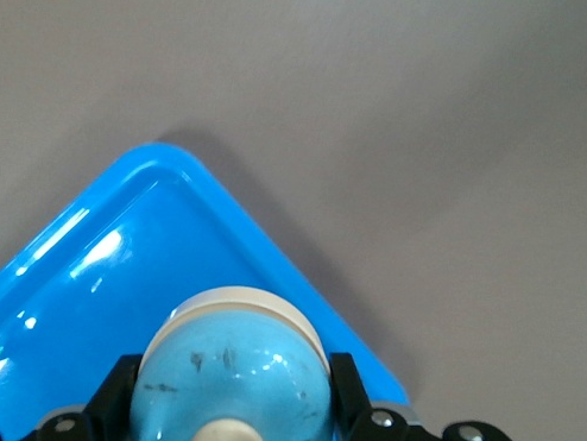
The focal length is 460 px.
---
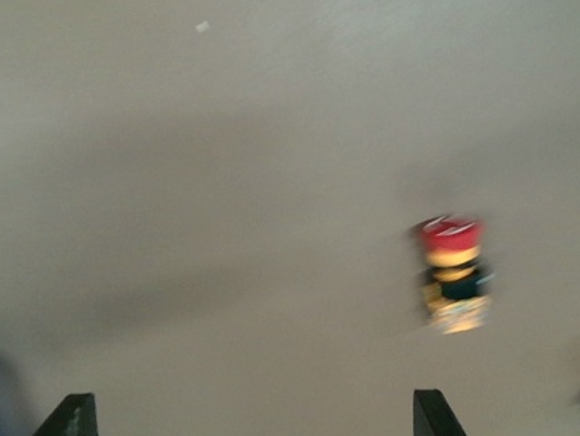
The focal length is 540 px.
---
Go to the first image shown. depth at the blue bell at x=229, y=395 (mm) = 117
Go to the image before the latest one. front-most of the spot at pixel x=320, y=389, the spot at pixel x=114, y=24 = spot at pixel x=320, y=389
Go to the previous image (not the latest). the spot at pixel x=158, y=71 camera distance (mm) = 299
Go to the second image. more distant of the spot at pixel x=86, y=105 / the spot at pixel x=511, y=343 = spot at pixel x=511, y=343
